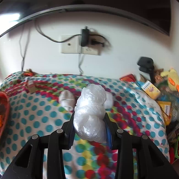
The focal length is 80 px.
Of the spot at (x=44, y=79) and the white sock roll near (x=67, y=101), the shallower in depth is the white sock roll near (x=67, y=101).
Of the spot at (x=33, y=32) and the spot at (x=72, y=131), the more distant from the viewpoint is the spot at (x=33, y=32).
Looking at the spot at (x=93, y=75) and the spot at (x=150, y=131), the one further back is the spot at (x=93, y=75).
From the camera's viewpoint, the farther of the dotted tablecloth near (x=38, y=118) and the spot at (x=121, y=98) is the spot at (x=121, y=98).
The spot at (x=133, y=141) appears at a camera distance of 61 mm.
